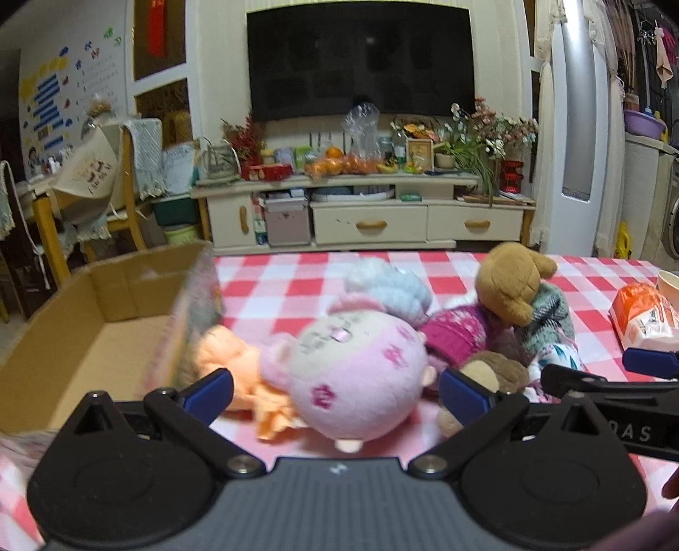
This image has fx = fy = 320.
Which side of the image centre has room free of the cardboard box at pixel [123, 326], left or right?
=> Right
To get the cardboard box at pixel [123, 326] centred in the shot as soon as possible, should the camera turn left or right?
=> Left
